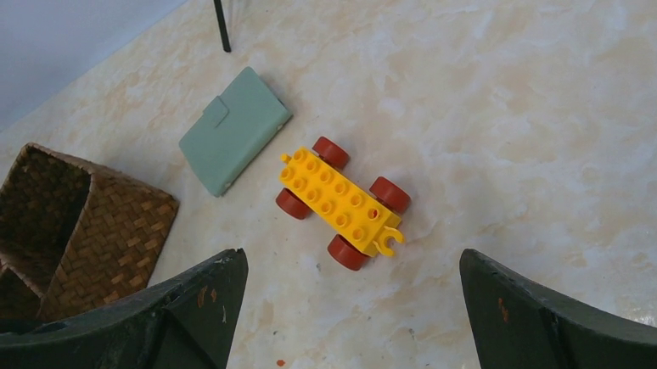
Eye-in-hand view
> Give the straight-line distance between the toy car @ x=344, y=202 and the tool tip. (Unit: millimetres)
100 mm
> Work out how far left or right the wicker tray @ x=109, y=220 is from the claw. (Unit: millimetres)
212 mm to the left
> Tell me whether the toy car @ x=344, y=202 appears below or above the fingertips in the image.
above
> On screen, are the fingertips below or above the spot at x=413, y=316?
above
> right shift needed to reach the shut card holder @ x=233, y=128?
no
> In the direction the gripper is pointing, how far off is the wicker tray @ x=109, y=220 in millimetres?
113 mm
